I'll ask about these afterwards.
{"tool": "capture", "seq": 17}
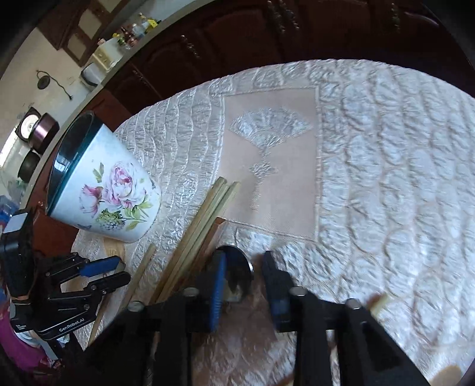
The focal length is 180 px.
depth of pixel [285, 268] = 11.4 centimetres
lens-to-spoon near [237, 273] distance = 11.4 centimetres
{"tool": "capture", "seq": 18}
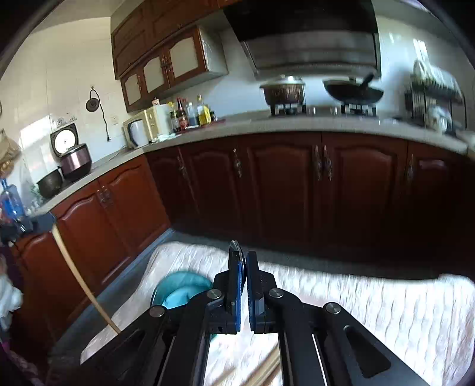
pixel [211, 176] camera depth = 104.1 centimetres
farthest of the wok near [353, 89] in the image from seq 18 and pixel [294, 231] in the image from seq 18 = Pixel [294, 231] in the image from seq 18
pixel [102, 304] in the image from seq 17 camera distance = 17.0 centimetres
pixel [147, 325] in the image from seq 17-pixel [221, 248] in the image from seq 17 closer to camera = Pixel [147, 325] in the image from seq 17
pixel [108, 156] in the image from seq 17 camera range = 13.2 centimetres
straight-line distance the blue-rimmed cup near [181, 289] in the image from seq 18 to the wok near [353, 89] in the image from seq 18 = 96.8 centimetres
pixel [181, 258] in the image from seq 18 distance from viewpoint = 43.3 centimetres
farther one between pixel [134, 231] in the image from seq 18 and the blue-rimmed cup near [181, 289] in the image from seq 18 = Pixel [134, 231] in the image from seq 18
